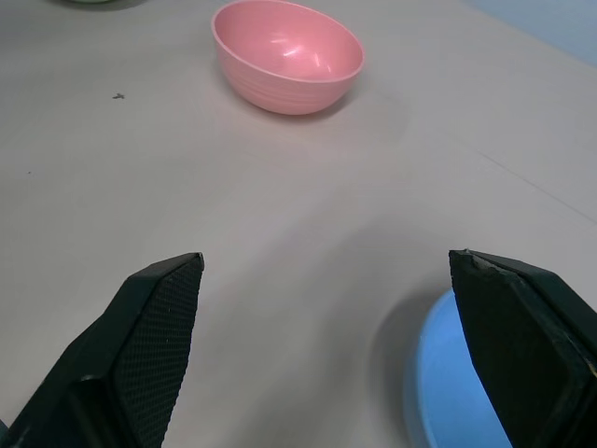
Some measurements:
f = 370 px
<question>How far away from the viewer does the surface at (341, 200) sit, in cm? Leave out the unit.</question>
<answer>29.3</answer>
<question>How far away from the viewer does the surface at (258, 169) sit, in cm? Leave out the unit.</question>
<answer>29.1</answer>
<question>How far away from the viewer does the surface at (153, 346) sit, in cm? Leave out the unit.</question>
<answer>6.9</answer>
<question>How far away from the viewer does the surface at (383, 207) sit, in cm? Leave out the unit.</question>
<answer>29.9</answer>
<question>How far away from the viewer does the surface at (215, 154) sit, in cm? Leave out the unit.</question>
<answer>29.0</answer>
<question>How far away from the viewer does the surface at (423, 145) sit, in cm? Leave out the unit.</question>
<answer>36.3</answer>
